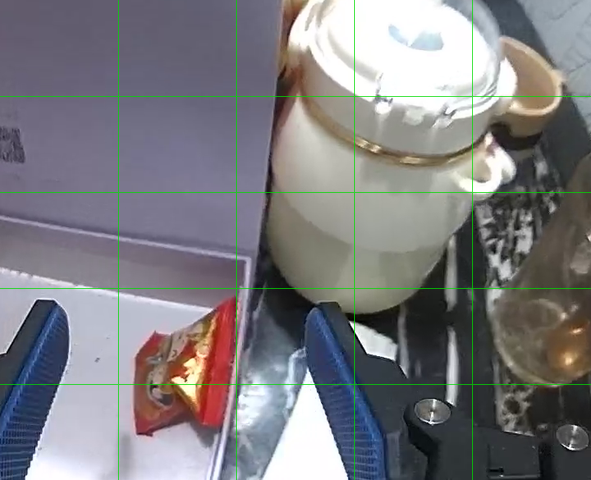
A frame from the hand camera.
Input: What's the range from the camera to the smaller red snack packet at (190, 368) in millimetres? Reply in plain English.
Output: I'd say 193 millimetres.
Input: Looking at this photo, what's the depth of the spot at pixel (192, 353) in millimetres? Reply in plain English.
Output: Looks like 198 millimetres.
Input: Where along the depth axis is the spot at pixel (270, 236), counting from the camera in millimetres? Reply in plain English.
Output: 245 millimetres or so.
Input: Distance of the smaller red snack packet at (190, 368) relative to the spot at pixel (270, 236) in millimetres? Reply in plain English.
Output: I get 80 millimetres.
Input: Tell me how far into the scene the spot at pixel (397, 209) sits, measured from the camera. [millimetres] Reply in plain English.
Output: About 193 millimetres.
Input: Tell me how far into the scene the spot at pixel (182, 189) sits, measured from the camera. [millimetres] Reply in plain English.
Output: Roughly 196 millimetres from the viewpoint.
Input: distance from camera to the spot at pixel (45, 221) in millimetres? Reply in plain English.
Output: Roughly 214 millimetres from the viewpoint.
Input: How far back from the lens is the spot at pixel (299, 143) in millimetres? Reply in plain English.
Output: Depth: 195 millimetres.
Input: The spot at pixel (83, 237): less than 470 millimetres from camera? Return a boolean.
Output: True
